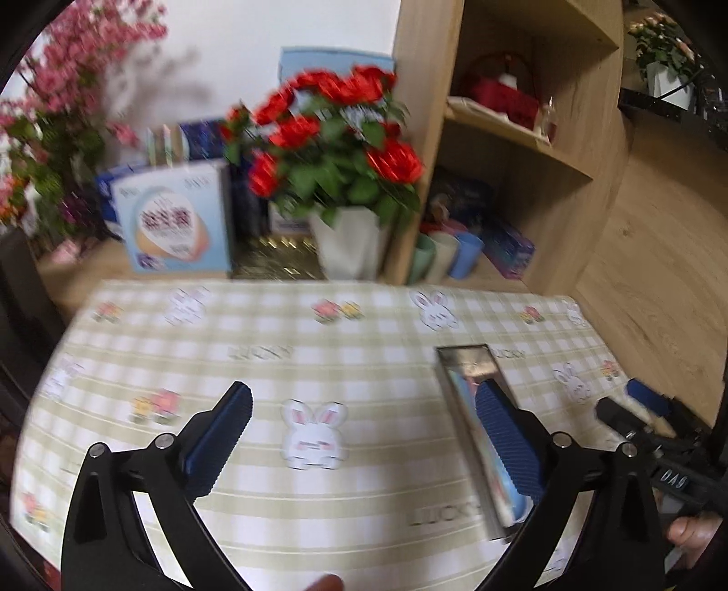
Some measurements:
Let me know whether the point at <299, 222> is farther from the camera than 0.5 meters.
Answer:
Yep.
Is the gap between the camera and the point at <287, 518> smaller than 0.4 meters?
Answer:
Yep.
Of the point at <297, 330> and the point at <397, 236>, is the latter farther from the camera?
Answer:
Yep.
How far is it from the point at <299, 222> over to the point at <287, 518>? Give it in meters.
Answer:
0.664 meters.
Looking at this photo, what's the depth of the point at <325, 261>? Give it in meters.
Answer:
0.543 meters.
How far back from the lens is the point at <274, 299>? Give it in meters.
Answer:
0.480 meters.
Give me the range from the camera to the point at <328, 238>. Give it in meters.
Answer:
0.492 meters.
